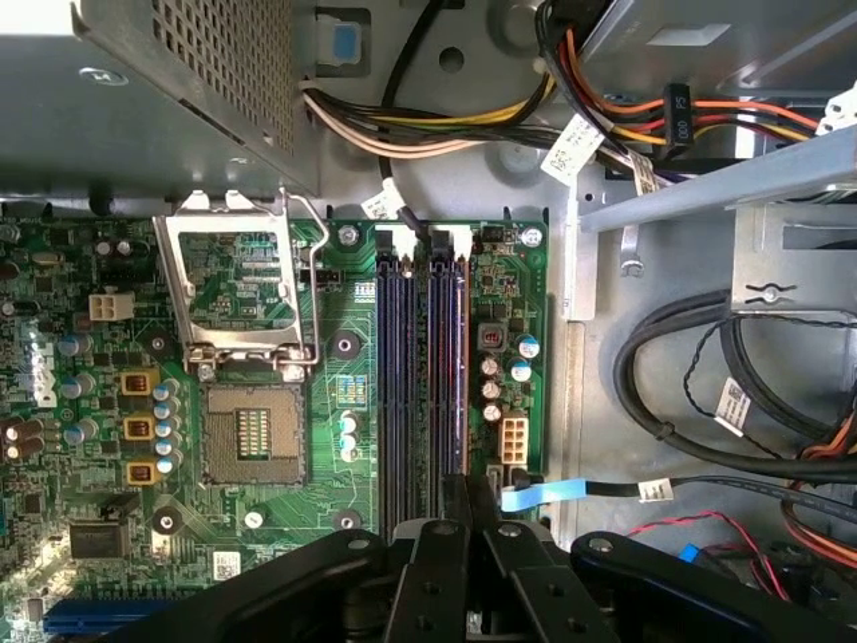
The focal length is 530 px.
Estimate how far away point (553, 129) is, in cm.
20.4
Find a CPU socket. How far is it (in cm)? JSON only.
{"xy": [251, 436], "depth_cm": 21.5}
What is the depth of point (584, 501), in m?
0.24
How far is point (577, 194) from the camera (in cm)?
21.2
